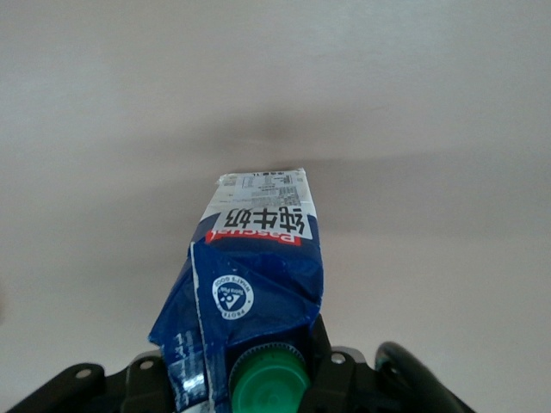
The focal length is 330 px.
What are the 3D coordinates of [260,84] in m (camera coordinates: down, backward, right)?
(-0.117, -0.315, -0.016)

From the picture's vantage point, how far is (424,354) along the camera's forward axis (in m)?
0.417

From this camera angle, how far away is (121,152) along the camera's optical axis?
35.7cm

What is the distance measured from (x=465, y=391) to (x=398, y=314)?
0.514 ft

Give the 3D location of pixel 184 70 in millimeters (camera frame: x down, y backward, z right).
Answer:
(-131, -318, -89)

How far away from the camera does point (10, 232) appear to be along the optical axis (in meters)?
0.414

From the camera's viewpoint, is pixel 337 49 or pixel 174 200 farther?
pixel 174 200

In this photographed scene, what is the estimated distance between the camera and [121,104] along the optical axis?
0.336 m

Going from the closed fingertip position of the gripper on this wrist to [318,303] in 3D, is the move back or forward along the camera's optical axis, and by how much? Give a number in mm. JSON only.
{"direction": "back", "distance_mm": 34}

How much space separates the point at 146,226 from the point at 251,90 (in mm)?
199

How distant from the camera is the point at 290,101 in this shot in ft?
1.044

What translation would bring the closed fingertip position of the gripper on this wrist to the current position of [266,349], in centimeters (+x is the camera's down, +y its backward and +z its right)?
(-1.0, 4.7, 0.7)

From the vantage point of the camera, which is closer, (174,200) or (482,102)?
(482,102)

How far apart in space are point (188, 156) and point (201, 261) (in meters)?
0.241

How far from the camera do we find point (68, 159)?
367mm

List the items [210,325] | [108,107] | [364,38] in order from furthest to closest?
[108,107]
[364,38]
[210,325]

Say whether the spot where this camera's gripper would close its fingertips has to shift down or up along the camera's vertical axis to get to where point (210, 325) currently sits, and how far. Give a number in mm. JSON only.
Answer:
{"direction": "up", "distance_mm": 18}

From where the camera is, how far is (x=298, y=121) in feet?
1.065

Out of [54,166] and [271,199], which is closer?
[271,199]

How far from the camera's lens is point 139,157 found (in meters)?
0.356

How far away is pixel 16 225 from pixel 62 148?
13.2cm

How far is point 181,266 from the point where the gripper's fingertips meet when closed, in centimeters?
26.5

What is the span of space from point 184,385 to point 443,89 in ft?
1.021

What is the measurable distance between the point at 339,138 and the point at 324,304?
201 mm

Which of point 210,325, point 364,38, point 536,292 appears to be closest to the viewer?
point 210,325

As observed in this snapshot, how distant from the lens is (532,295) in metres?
0.370

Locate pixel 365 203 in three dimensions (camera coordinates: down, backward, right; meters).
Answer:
(-0.005, -0.349, 0.092)
